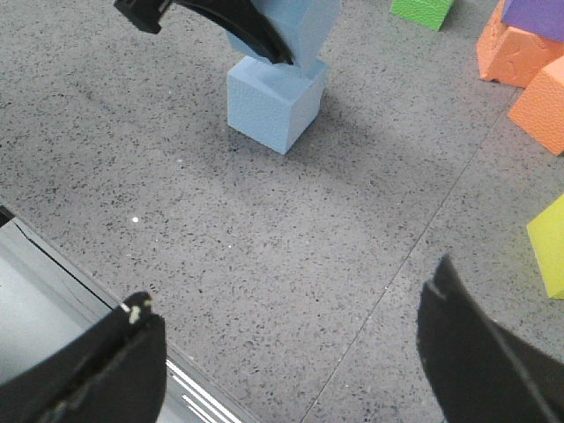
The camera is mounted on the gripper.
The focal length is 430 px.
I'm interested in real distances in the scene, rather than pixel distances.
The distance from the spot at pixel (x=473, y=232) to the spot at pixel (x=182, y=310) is 9.1 inches.
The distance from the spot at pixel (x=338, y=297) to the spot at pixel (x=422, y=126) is 7.6 inches.
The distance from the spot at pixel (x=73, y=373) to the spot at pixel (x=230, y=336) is 8.5 inches.
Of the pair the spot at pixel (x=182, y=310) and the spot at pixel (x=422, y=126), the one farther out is the spot at pixel (x=422, y=126).
